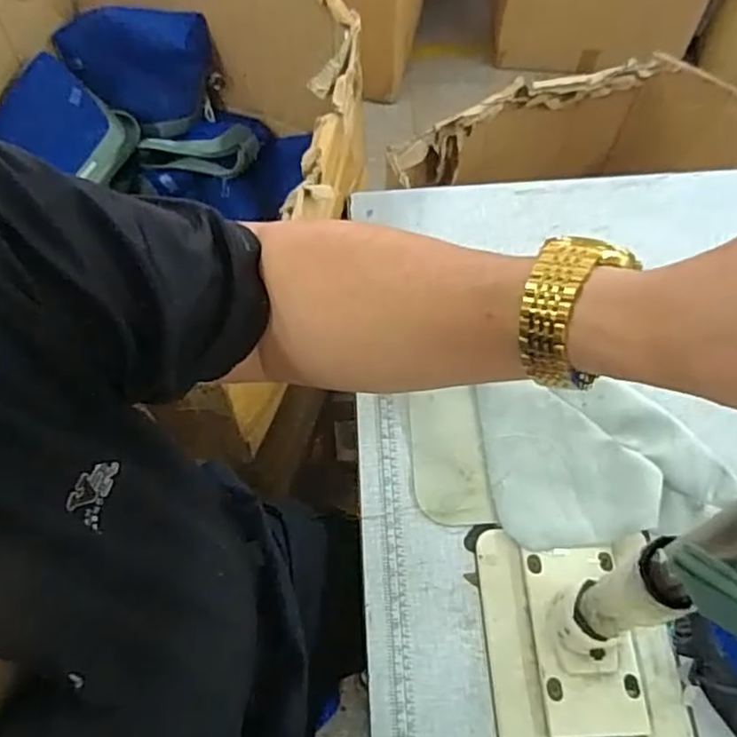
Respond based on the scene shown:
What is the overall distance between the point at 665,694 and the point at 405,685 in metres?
0.242

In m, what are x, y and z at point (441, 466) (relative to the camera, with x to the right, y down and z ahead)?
(0.080, 0.108, 0.698)

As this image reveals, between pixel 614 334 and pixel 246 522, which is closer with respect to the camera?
pixel 614 334

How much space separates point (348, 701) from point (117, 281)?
3.864 feet

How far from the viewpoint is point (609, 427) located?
2.345 feet

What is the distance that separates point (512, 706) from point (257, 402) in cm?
40.8

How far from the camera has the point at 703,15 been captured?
213.9 cm

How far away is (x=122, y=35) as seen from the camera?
1.013 metres

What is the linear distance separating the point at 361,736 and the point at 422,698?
0.728 metres

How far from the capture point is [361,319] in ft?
1.028

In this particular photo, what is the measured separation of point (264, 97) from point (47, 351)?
962 mm

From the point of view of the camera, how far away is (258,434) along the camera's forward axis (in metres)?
0.789

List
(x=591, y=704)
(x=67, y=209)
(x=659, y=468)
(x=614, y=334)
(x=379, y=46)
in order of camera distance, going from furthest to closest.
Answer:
(x=379, y=46), (x=659, y=468), (x=591, y=704), (x=67, y=209), (x=614, y=334)

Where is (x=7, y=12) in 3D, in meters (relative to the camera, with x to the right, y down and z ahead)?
(-0.507, -0.497, 0.936)

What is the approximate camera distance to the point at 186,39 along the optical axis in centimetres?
103.0

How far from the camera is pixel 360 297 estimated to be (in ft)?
1.023

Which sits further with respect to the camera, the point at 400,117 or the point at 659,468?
the point at 400,117

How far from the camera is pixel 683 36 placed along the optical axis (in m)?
2.195

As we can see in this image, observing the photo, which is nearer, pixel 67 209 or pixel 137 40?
pixel 67 209

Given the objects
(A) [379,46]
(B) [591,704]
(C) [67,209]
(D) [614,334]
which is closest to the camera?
(D) [614,334]

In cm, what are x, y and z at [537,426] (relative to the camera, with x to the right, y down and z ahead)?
(18.7, 6.6, 71.5)

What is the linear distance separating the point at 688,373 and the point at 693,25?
2411mm

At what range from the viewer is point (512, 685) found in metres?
0.590
